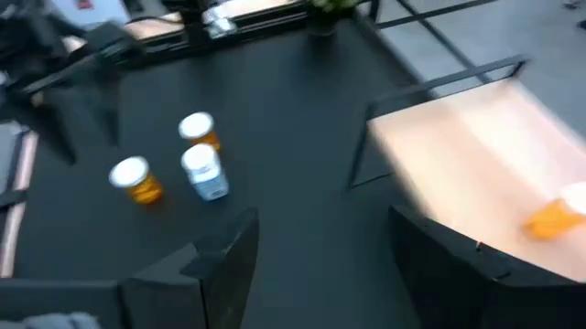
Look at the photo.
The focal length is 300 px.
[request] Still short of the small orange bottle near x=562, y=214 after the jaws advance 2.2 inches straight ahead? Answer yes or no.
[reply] yes
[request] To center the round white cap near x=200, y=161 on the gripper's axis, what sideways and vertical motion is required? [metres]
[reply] To line the gripper up with the round white cap near x=200, y=161 in its own frame, it should move 0.140 metres to the left and 0.080 metres down.
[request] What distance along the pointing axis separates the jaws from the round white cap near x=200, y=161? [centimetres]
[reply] Approx. 28.4 centimetres.
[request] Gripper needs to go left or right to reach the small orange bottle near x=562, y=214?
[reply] That's right.
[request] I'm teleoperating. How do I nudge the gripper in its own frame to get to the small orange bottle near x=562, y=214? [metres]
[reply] Go 0.210 metres to the right, 0.067 metres down and 0.117 metres forward.
